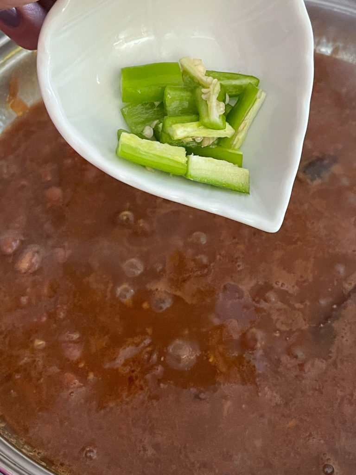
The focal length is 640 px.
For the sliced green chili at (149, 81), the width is 0.5 inches.
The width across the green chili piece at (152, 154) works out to 0.3 inches.
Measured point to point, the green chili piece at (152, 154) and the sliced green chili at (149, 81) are 1.1 inches apart.
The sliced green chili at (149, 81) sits 8.5 inches from the camera.
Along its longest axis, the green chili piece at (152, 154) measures 0.9 inches.
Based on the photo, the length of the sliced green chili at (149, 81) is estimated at 0.8 inches.
